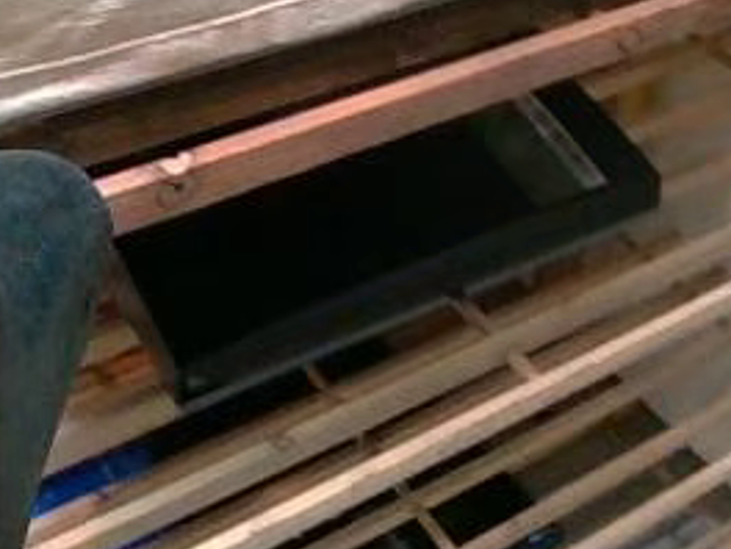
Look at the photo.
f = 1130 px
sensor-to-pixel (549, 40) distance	34.0 cm
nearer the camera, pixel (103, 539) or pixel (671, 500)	pixel (103, 539)
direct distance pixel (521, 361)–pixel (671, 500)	23.3 cm
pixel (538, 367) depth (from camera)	51.2 cm
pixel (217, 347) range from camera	45.9 cm
